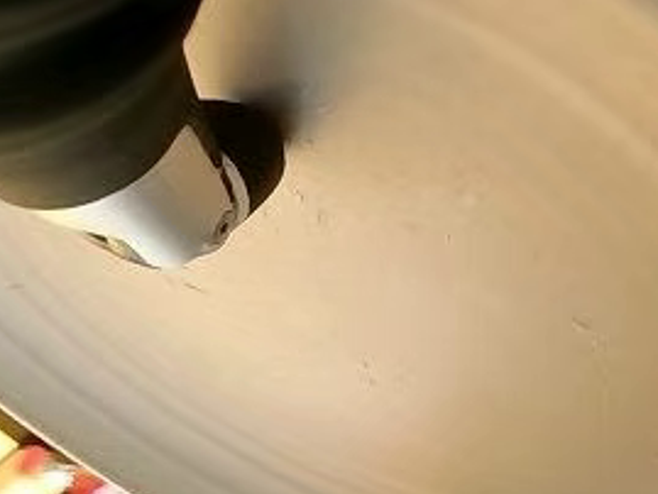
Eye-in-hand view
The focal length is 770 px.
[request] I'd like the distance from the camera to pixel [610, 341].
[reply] 12.0 centimetres
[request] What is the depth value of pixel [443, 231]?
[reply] 12.0 centimetres
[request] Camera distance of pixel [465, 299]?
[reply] 13.0 centimetres
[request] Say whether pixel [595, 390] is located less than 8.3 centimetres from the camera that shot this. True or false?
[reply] False
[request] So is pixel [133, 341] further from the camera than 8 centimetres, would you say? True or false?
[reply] True
